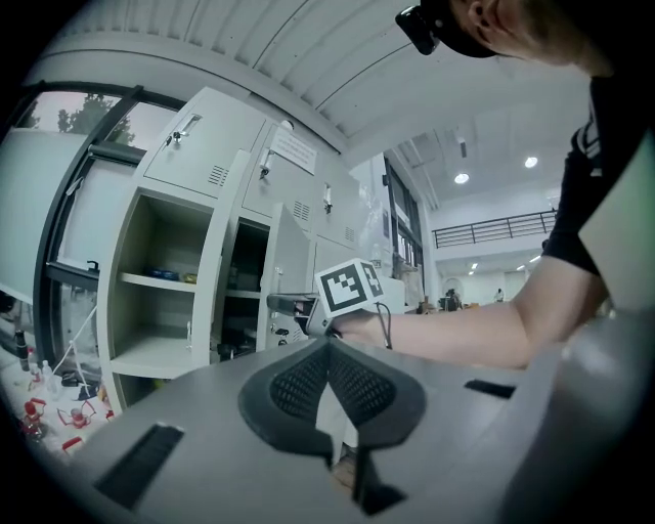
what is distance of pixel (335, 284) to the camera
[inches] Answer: 8.0
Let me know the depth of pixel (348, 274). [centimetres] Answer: 20.1
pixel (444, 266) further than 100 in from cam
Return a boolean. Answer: True
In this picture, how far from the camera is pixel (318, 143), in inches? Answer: 54.2
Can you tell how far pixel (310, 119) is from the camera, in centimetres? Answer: 118.0
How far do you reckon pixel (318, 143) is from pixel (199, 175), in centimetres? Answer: 146.6
